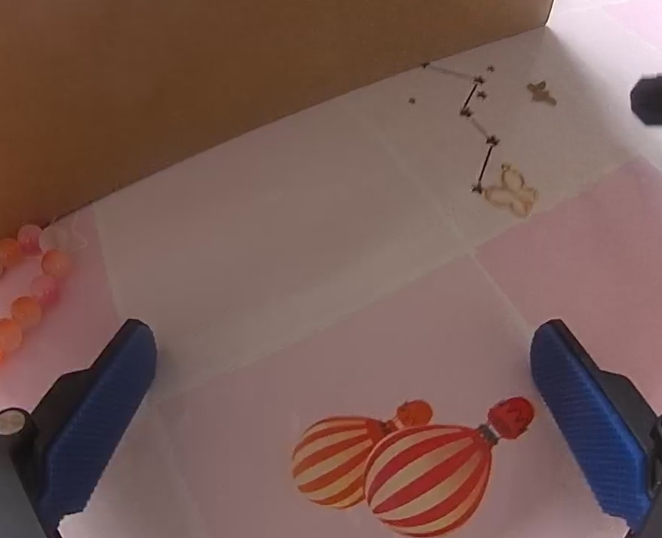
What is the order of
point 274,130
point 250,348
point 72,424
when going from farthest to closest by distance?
point 274,130 > point 250,348 > point 72,424

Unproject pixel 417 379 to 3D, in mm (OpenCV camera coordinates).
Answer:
(22, 28, 115)

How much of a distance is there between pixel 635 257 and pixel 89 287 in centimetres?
17.2

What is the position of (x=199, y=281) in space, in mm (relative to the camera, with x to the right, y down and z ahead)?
(-37, 4, 128)

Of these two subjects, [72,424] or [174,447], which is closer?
[72,424]

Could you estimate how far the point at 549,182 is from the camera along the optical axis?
0.479 feet

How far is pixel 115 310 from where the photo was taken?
4.84 inches

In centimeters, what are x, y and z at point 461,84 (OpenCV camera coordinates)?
(5.3, -7.3, 17.1)

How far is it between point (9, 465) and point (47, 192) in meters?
0.09

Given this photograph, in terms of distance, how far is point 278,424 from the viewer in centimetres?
10.9

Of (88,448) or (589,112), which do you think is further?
(589,112)

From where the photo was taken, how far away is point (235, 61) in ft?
0.42

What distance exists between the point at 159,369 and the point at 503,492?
0.300 feet

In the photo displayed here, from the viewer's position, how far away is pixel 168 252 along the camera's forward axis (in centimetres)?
13.2

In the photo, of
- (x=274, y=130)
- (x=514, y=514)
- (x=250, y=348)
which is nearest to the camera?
(x=514, y=514)

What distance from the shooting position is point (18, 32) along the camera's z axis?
0.08 m

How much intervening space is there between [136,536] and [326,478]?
0.05 m

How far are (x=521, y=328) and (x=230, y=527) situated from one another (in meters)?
0.09

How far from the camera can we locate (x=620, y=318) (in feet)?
0.40

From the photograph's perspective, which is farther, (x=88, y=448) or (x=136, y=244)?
(x=136, y=244)

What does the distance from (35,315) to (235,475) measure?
0.243 feet

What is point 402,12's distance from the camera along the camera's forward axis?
0.15 m

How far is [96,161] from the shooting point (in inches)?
5.05
